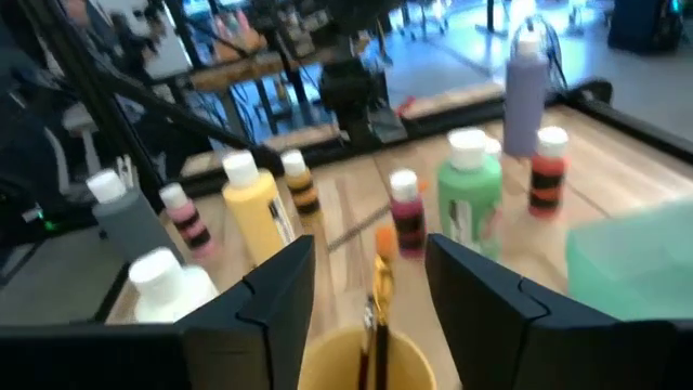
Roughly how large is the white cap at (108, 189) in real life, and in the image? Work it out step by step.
True span ≈ 3.0 cm
Opposite edges: (98, 173), (115, 199)
Apparent span = √((115 − 98)² + (199 − 173)²) = 31 px
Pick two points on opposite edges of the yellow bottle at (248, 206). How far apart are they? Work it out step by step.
True span ≈ 4.4 cm
Opposite edges: (233, 214), (277, 194)
Apparent span = √((277 − 233)² + (214 − 194)²) = 48 px
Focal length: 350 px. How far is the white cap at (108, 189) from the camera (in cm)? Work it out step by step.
Depth = focal length × true span / apparent span = 350 × 3.0 / 31 = 33.9 cm
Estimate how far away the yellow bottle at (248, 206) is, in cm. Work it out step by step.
Depth = focal length × true span / apparent span = 350 × 4.4 / 48 = 32.1 cm
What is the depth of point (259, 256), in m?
0.358
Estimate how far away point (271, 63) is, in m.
1.445
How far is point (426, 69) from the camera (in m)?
3.440
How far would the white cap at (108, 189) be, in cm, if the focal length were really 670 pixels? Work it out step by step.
Depth = focal length × true span / apparent span = 670 × 3.0 / 31 = 64.8 cm
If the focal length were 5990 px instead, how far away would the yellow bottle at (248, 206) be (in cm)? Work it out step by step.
Depth = focal length × true span / apparent span = 5990 × 4.4 / 48 = 549.1 cm
